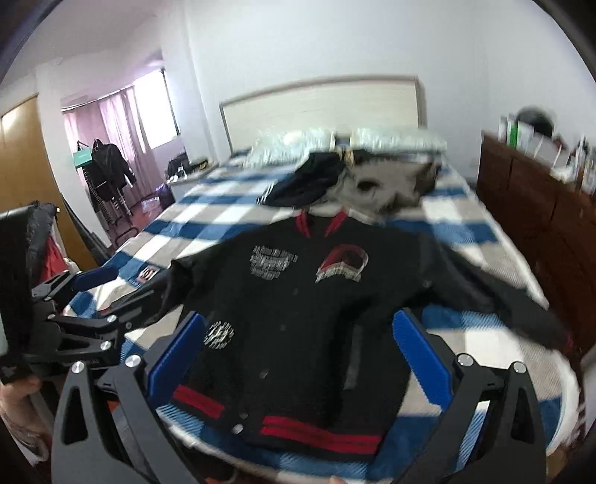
<question>How far into the scene is pixel 191,92, counting from the camera in m?</question>
<answer>1.71</answer>
<question>Is the separation between pixel 207,317 and the camera under 0.93 metres?</question>
<answer>Yes</answer>
<question>camera to pixel 153,80 distance pls
Measure in m.</question>
<answer>2.44</answer>
<question>Tell me the distance between the camera and pixel 147,152. Measure in m.</question>
<answer>3.23</answer>
<question>Find the depth of pixel 412,110. Measure in m.</question>
<answer>1.40</answer>
<question>depth of pixel 146,228
Measure in m.</question>
<answer>1.05</answer>
